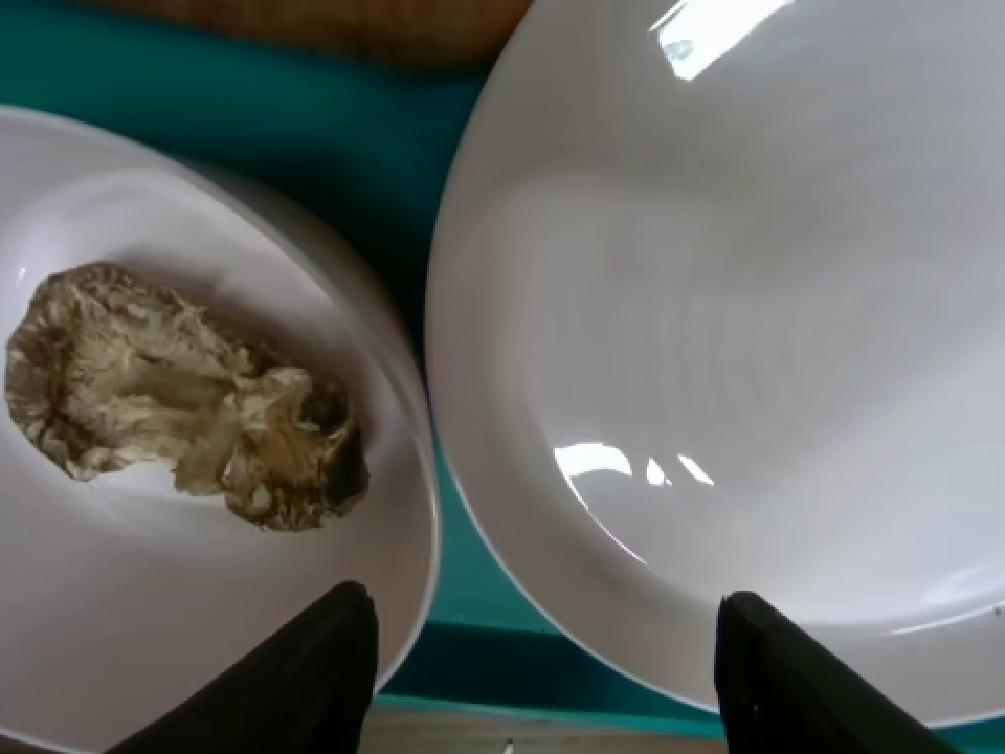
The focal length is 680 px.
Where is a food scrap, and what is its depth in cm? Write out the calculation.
Location: (181, 409)
Edges: (12, 338), (365, 481)
Size in pixels = sqrt((365 - 12)**2 + (481 - 338)**2) = 381 px
True size ~ 7.1 cm
Depth = focal length * true size / size in pixels = 680 * 7.1 / 381 = 12.7 cm
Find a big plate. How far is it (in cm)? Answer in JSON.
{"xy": [819, 334], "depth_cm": 14.2}
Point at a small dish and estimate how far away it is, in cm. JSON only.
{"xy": [3, 566], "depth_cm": 14.8}
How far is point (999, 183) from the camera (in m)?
0.129
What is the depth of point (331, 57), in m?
0.125
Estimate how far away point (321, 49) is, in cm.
12.5
